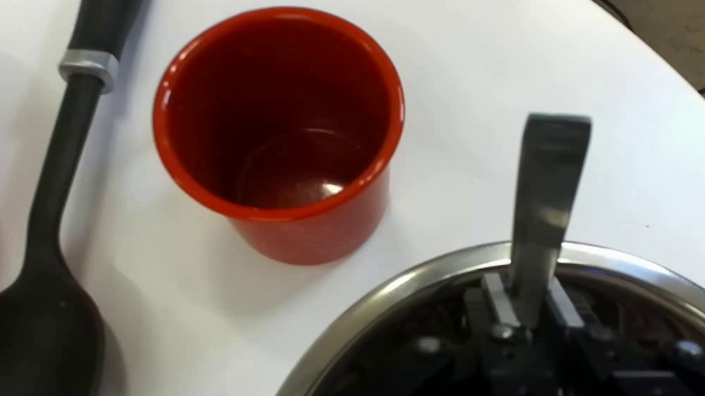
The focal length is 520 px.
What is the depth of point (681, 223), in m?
0.272
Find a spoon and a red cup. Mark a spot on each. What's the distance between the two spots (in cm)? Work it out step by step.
Spoon: pixel (36, 323), depth: about 22.4 cm
Red cup: pixel (280, 99), depth: about 24.5 cm
Offset across the image: about 14.4 cm
Depth offset = 24.5 - 22.4 = 2.1 cm
Distance = sqrt(offset across the image^2 + depth offset^2) = sqrt(14.4^2 + 2.1^2) = 14.6 cm
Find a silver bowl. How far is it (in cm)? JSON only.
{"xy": [600, 265], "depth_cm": 19.2}
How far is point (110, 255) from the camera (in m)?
0.257
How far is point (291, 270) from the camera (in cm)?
25.7
